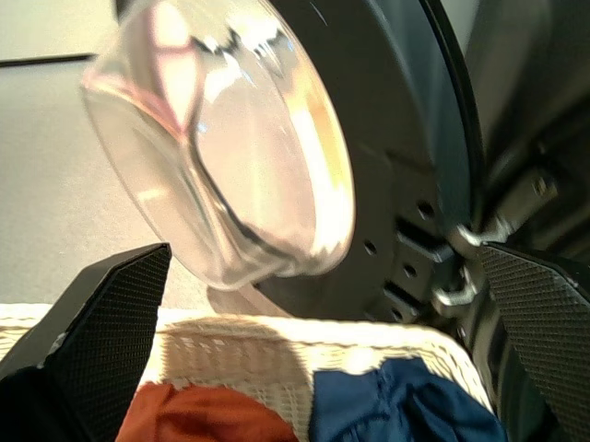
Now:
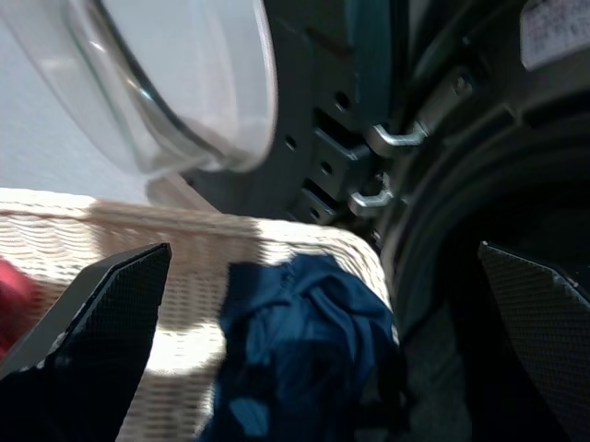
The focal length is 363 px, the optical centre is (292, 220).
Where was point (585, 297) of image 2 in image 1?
on the gripper
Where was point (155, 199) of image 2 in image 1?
[212, 298]
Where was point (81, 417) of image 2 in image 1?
on the gripper
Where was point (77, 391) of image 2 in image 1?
on the gripper
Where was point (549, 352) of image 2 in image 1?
on the gripper
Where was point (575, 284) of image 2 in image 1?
on the gripper
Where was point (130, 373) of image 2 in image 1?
on the gripper
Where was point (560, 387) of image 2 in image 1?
on the gripper
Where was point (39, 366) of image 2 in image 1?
on the gripper
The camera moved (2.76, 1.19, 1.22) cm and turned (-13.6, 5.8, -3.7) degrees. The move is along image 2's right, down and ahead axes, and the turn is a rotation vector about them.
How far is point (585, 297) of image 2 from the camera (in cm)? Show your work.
Match in image 1: it moves with the camera, so can't triangulate
Depth ≈ 7.2 cm
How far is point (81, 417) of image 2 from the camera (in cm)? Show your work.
Match in image 1: it moves with the camera, so can't triangulate
Depth ≈ 6.5 cm
